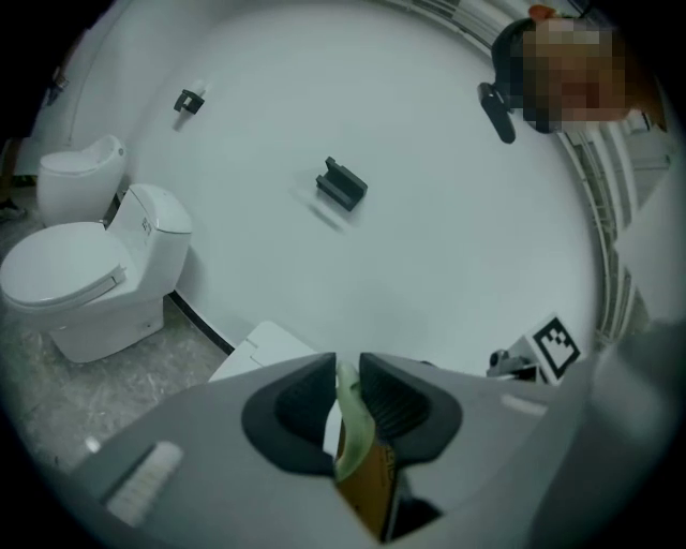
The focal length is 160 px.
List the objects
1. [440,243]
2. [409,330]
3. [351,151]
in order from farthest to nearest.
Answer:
[409,330], [440,243], [351,151]

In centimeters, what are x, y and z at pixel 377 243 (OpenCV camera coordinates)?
(12.4, -12.4, 62.7)

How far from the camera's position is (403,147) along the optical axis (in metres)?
0.533

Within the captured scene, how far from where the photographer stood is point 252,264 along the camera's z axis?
663 mm

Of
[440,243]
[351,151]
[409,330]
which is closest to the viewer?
[351,151]

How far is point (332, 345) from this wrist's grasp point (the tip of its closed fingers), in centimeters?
69.5

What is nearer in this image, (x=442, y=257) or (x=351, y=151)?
(x=351, y=151)

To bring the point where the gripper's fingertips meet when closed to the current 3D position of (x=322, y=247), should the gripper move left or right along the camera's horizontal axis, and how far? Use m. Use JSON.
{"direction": "left", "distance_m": 0.107}

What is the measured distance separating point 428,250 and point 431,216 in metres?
0.143

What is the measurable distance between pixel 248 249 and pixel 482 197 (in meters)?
1.086

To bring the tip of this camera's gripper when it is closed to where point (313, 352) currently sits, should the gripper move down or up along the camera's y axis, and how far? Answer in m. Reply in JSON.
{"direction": "down", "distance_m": 0.265}

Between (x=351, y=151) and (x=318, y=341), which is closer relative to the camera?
(x=351, y=151)

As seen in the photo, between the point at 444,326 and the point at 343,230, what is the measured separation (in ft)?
2.154

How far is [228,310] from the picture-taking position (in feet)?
2.370

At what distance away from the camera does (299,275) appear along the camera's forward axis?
26.22 inches

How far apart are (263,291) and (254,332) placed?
23.6cm

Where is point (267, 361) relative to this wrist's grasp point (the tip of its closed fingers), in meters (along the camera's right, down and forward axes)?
(-0.260, 0.224, 0.335)

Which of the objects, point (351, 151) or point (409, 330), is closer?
point (351, 151)

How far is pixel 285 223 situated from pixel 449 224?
68.6 centimetres

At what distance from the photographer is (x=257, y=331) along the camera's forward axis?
0.512 m

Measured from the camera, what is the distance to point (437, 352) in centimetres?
73.0

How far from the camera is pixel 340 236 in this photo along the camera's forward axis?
62.6 cm

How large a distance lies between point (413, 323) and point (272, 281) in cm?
66.6

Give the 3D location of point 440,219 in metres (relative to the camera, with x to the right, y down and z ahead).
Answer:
(0.387, -0.231, 0.593)

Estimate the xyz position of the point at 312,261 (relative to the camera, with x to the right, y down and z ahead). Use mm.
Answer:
(-141, -57, 651)

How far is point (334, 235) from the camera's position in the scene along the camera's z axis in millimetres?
626

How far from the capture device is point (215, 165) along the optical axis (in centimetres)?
56.2
